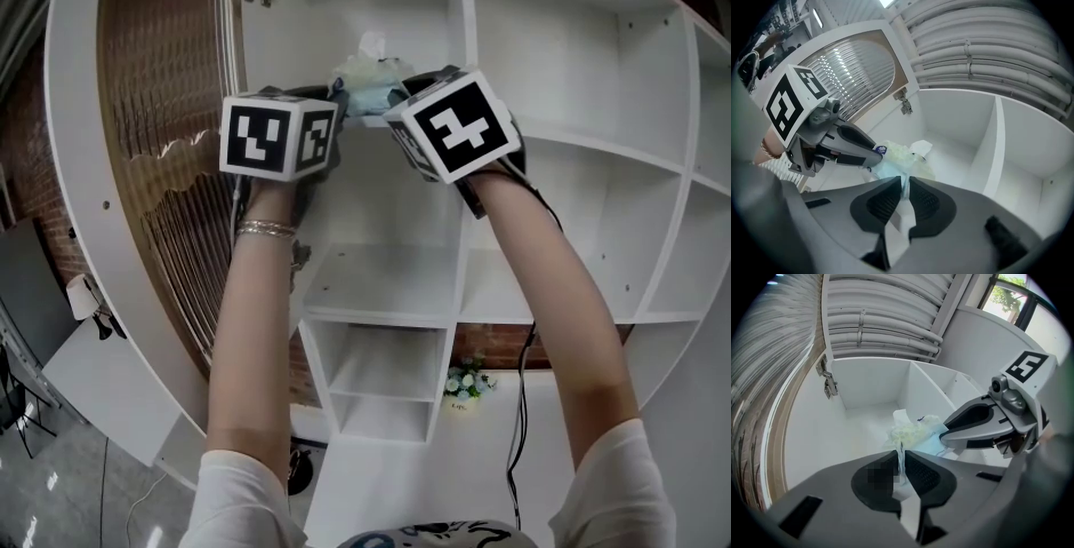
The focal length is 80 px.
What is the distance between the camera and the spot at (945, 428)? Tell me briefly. 13.0 cm, roughly.
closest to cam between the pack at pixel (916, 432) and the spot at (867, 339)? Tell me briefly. The pack at pixel (916, 432), it seems.
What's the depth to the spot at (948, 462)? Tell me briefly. The depth is 6.0 cm.
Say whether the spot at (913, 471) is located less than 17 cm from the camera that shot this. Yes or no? yes
